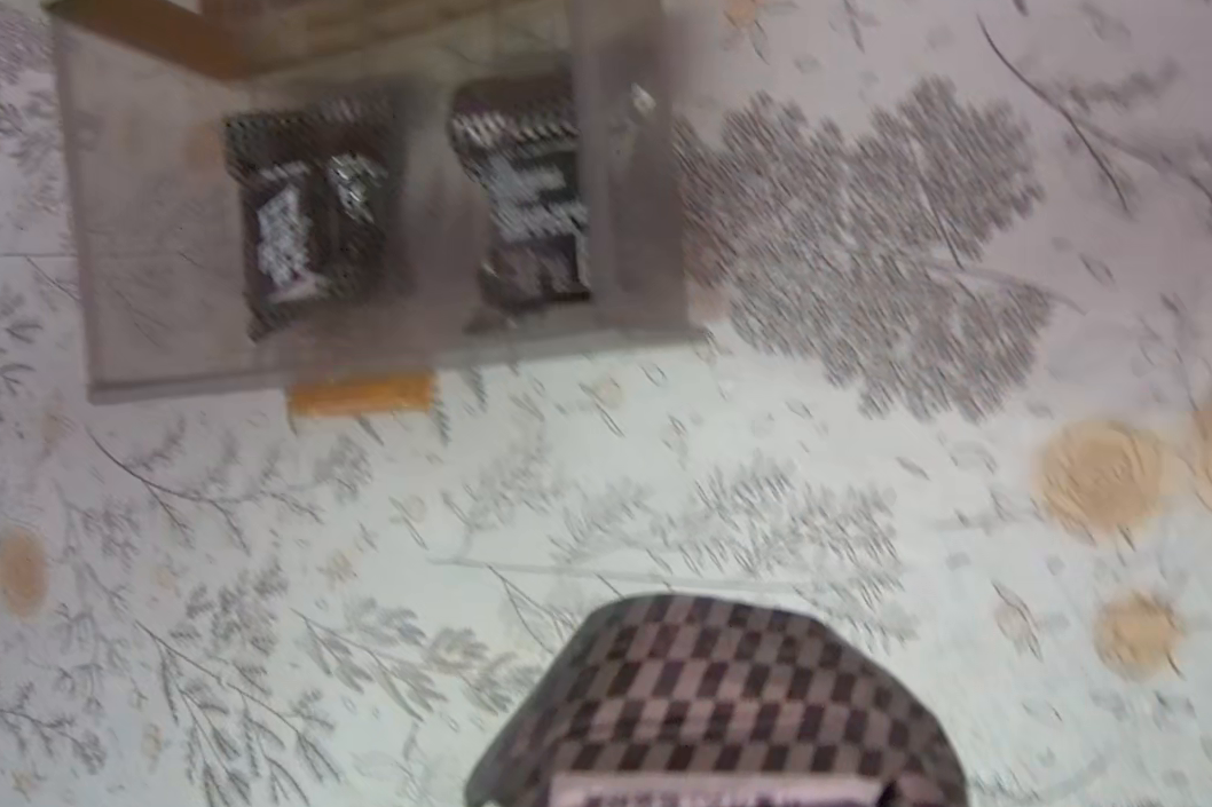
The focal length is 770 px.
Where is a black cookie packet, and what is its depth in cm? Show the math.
Pixel: (317, 165)
Endpoints: (309, 107), (338, 302)
Size in the image = sqrt((338 - 309)^2 + (302 - 107)^2) = 197 px
Real size ≈ 6.6 cm
Distance = focal length * real size / size in the image = 770 * 6.6 / 197 = 25.8 cm
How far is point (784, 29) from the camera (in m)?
0.235
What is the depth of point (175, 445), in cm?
32.6
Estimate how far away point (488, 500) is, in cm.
27.2
